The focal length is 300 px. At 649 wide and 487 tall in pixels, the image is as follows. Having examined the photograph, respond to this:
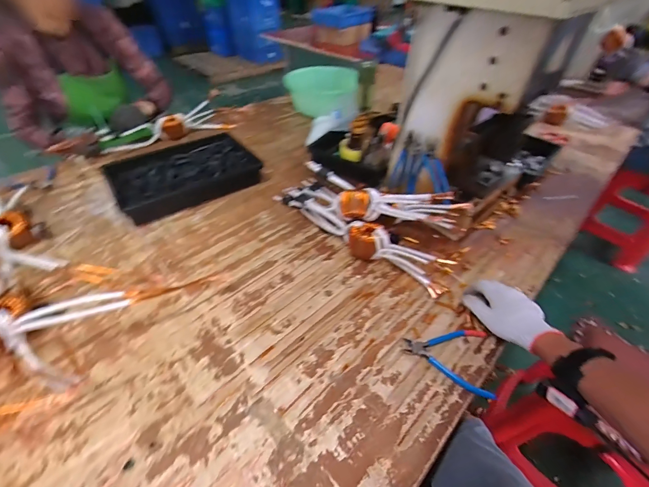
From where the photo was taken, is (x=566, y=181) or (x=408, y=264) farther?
(x=566, y=181)

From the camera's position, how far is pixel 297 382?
48.4 centimetres

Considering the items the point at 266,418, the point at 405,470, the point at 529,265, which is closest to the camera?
the point at 405,470

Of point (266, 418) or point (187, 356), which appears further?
point (187, 356)

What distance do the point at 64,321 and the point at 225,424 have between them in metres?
0.373

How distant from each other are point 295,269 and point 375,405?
0.308 meters

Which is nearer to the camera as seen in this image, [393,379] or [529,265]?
[393,379]

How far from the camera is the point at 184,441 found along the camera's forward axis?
0.422 metres

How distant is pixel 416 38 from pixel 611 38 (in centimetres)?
119.0

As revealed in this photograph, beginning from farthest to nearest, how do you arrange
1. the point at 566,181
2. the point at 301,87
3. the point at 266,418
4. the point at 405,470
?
the point at 301,87, the point at 566,181, the point at 266,418, the point at 405,470

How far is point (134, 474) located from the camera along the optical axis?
397mm

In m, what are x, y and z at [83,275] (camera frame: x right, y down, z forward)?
(-0.479, 0.064, 0.606)

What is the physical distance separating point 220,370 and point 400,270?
40.5cm

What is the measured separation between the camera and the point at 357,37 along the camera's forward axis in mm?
2308

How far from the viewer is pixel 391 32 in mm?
1892

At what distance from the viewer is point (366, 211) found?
669mm

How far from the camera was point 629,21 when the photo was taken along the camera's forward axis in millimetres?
1444

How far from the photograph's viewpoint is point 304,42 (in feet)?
8.175

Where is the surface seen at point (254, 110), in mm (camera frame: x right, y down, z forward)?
(-273, -521, 1190)

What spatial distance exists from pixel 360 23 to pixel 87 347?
99.76 inches

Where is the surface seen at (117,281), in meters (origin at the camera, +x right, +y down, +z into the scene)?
(-0.415, 0.077, 0.613)

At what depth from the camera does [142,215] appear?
2.494 ft

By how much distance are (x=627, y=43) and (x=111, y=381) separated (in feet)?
6.068
